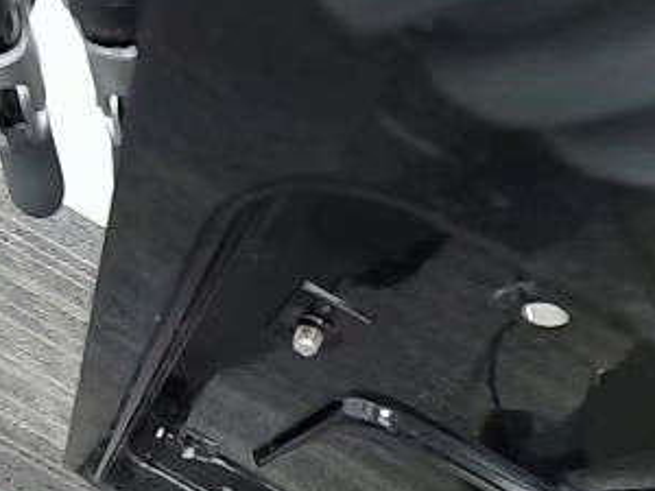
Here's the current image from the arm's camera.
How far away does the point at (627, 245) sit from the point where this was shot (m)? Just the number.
0.072
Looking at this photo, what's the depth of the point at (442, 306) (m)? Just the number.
0.112
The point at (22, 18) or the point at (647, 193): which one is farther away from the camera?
point at (22, 18)
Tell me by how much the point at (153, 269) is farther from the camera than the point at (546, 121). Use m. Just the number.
0.032
